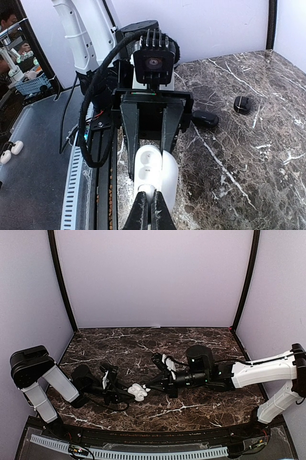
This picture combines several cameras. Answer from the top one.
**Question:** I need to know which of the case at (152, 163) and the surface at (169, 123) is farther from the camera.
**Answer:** surface at (169, 123)

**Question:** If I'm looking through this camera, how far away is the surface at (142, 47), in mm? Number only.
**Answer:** 121

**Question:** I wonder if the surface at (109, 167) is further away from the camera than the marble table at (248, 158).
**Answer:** yes

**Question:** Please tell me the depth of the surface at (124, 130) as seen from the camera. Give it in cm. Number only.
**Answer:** 16.8

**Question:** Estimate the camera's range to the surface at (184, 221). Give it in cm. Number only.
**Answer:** 23.0

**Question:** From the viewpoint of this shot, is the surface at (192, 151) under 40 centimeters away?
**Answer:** yes

